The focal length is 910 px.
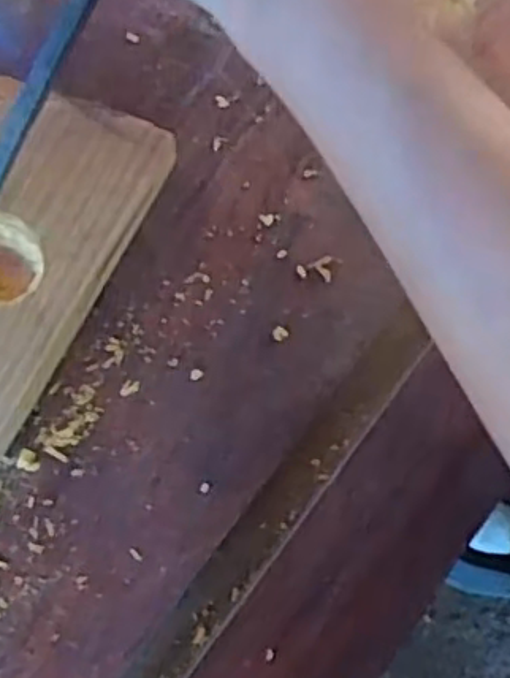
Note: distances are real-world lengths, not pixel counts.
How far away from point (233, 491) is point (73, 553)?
64mm

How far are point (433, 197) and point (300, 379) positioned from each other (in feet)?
0.433

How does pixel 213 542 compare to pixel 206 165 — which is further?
pixel 206 165

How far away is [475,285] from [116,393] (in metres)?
0.166

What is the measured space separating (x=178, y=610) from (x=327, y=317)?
0.127 metres

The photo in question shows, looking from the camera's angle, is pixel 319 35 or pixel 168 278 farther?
pixel 168 278

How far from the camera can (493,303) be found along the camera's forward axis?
0.759ft

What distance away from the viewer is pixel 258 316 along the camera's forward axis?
367 mm

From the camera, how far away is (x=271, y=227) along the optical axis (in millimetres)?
376

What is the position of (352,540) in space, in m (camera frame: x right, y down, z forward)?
(0.036, 0.076, 0.348)

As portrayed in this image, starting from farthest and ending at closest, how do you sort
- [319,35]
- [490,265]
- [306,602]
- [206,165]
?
1. [206,165]
2. [306,602]
3. [319,35]
4. [490,265]

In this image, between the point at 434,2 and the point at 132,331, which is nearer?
the point at 132,331

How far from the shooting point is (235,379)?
1.176ft

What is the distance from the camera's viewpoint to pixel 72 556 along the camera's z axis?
1.105 ft

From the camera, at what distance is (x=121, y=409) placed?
0.353 m

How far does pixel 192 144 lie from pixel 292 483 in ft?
0.483

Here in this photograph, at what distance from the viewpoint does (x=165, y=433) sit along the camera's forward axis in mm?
352

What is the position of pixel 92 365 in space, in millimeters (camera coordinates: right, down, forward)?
(-64, 10, 358)

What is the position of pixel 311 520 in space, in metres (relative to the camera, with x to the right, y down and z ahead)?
(0.021, 0.069, 0.350)

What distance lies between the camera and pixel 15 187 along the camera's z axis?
0.352 meters

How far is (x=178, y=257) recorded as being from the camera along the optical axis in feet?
1.222

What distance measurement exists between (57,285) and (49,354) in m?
0.026

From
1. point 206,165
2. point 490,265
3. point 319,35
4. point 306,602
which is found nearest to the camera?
point 490,265
